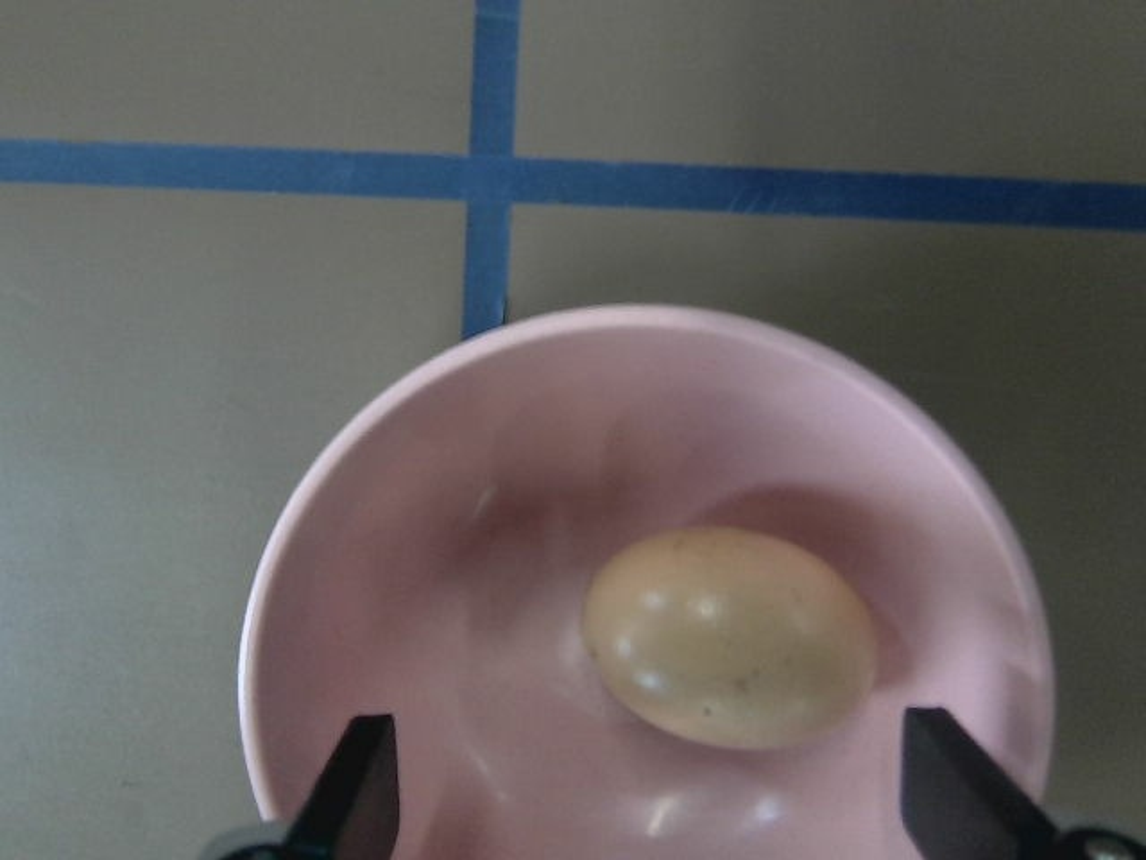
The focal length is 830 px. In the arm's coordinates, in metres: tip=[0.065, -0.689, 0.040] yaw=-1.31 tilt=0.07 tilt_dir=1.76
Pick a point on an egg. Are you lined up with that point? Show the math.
Egg: at (726, 635)
Going straight down, the gripper lands at: (641, 724)
Gap right in the picture ≈ 0.016 m
Gap up in the picture ≈ 0.020 m
Picture right, in the arm's axes = (cos(yaw), sin(yaw)) = (cos(-1.31), sin(-1.31)) = (0.258, -0.966)
Picture up, in the arm's axes = (-sin(yaw), cos(yaw)) = (0.966, 0.258)
Move = gap right × picture right + gap up × picture up = 0.016 × (0.258, -0.966) + 0.020 × (0.966, 0.258) = (0.023, -0.010) m
Target = tip + move = (0.065, -0.689) + (0.023, -0.010) = (0.088, -0.699) m
Length of the move = √(0.023² + (-0.010)²) = 0.025 m
Lined up (within 0.02 m)? 0.025 ≥ 0.02, so no
